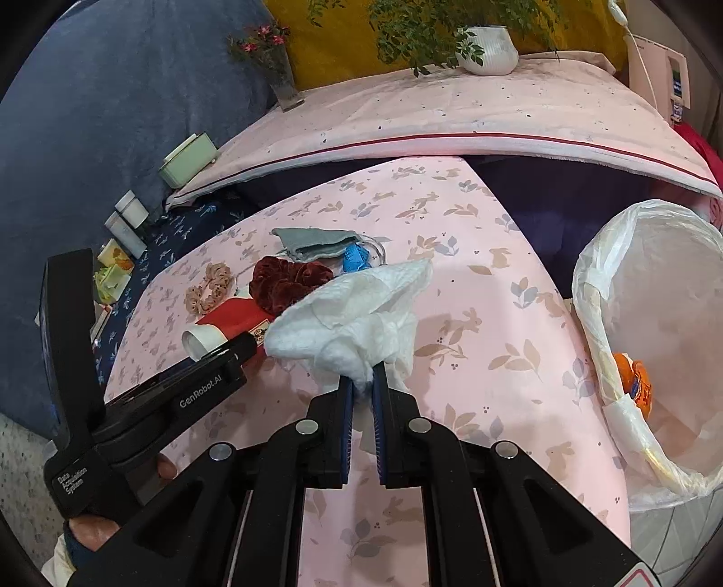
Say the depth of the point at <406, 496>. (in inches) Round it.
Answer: 5 inches
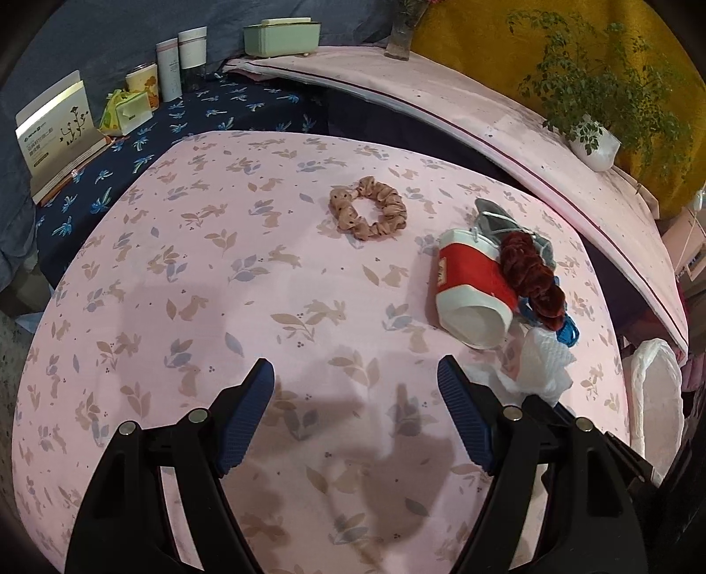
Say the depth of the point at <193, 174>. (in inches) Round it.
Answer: 11 inches
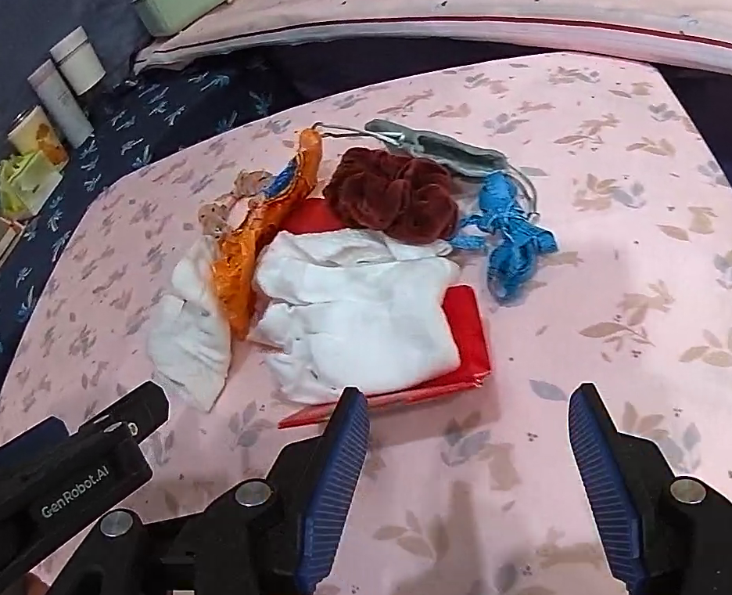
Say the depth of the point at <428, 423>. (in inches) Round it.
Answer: 9 inches
